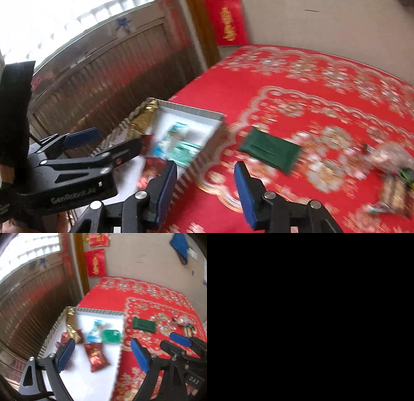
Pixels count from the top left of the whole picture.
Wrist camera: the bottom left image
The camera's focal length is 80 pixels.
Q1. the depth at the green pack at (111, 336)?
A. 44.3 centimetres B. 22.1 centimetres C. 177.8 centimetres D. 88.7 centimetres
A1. B.

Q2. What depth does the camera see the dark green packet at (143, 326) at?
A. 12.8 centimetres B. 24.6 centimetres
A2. B.

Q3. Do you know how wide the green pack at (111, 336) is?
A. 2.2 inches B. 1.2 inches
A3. A.

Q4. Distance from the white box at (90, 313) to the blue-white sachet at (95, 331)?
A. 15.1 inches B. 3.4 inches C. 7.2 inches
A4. B.

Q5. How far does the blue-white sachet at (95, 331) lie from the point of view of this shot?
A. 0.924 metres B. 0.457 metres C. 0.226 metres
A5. C.

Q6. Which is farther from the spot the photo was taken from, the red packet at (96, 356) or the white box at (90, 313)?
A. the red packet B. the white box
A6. B.

